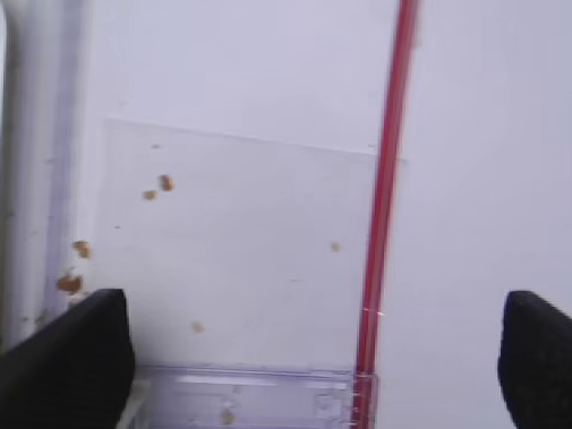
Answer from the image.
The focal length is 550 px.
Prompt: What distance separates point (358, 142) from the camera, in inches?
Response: 11.2

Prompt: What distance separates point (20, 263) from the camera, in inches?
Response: 11.5

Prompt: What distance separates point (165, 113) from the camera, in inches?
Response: 11.1

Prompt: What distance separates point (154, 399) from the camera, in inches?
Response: 12.0

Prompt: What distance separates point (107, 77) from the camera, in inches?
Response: 11.0

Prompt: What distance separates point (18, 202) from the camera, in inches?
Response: 11.4

